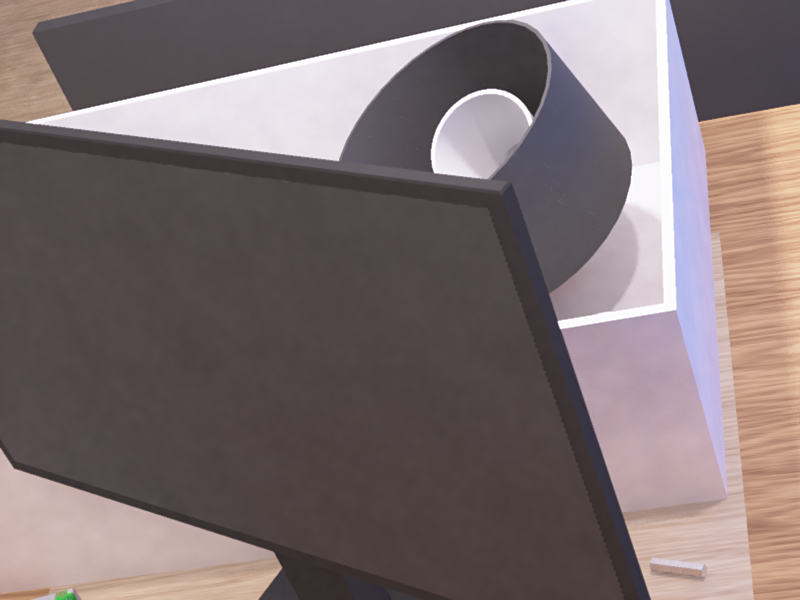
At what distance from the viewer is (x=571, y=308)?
125.6 cm

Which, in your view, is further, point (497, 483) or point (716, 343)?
point (716, 343)

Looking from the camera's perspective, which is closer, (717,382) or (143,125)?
(717,382)

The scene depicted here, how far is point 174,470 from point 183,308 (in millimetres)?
174

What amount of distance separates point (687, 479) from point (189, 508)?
1.074 ft

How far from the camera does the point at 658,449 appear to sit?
3.409ft

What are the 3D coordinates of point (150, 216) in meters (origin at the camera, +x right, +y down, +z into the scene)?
(-0.122, -0.041, 0.777)

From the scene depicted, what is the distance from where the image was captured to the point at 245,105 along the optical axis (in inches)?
54.14

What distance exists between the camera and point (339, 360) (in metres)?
0.772

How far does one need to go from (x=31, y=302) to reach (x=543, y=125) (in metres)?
0.392

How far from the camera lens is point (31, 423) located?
1034mm

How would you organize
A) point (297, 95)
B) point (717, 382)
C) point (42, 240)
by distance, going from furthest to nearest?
point (297, 95) > point (717, 382) > point (42, 240)

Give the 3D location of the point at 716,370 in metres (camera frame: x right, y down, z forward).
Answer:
(0.225, 0.050, 1.136)

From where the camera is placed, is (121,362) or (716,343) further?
(716,343)

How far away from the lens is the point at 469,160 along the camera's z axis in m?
1.235

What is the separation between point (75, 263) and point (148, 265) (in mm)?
62

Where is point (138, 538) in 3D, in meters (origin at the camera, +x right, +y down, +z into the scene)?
(-0.189, 0.173, 1.155)

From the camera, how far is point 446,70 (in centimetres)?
127.0

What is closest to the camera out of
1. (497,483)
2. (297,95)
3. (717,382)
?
(497,483)

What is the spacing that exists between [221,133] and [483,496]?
68.8 centimetres

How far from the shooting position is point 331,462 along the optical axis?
2.778 ft

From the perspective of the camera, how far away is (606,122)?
1191 millimetres

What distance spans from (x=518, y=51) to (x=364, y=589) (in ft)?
1.526
